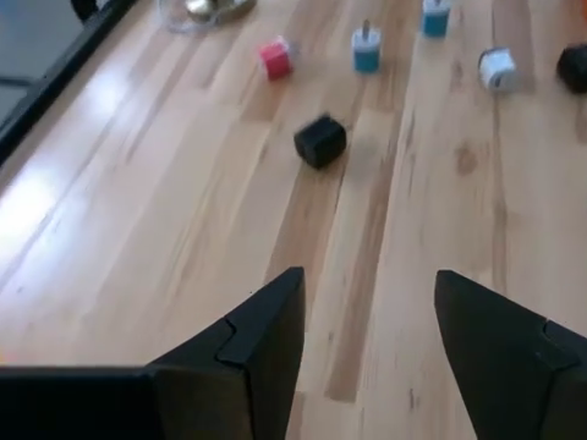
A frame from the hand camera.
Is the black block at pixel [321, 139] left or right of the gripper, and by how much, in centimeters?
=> Maybe 2 centimeters left.
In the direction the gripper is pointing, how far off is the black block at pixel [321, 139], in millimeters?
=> 260 millimeters from the fingertips.
